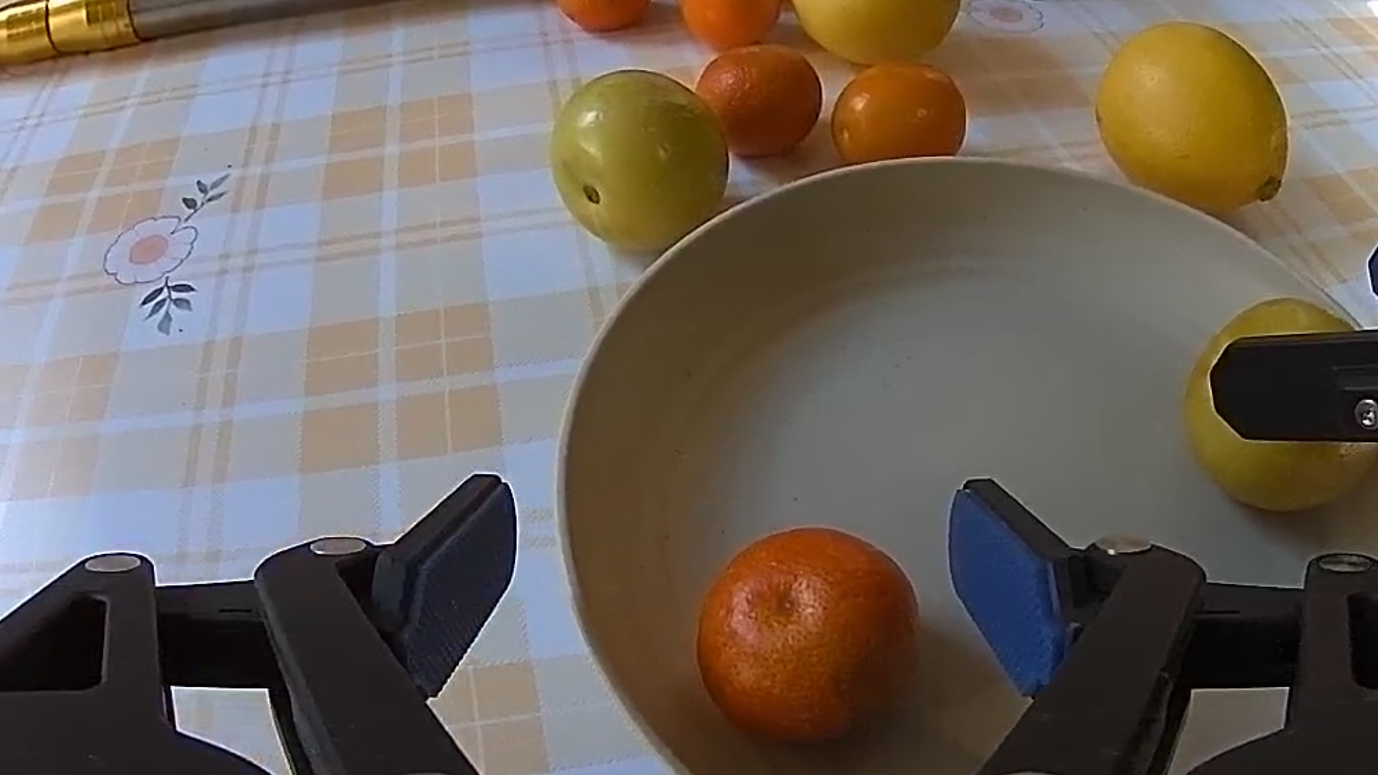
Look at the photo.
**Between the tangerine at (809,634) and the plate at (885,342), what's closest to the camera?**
the tangerine

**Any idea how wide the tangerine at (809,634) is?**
around 37 mm

